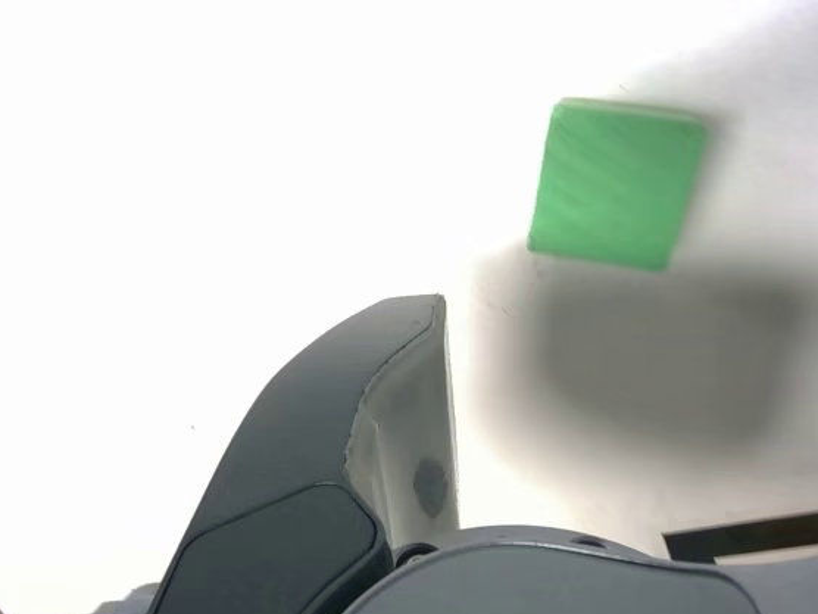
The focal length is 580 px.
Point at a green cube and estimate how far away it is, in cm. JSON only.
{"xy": [621, 162], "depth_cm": 17.9}
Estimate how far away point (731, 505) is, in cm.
23.7
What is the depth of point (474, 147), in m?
0.195
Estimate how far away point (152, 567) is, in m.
0.353
